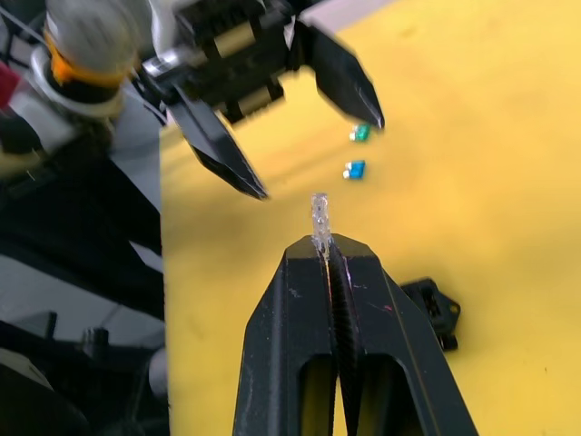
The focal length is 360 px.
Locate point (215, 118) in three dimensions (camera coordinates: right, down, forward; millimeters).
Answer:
(-33, -43, 156)

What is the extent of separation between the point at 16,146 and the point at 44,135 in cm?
2.1

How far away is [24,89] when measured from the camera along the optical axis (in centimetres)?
28.2

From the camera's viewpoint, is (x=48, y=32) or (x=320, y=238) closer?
(x=320, y=238)

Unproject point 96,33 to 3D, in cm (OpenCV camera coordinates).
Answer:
(-12.8, -12.2, 23.3)

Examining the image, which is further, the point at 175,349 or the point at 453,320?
the point at 175,349

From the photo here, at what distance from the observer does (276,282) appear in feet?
0.24

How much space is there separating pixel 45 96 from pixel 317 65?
0.22 m

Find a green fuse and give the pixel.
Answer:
(360,134)

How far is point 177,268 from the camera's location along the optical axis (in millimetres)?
359

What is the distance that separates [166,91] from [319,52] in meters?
0.08

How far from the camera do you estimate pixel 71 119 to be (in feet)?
0.96

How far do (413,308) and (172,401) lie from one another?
0.28m

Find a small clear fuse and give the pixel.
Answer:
(320, 215)

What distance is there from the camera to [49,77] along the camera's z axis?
0.872 ft

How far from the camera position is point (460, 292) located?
24.3 centimetres

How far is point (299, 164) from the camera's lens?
36.4 cm

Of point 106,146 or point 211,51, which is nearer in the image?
point 211,51

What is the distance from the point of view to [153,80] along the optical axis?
0.16 metres
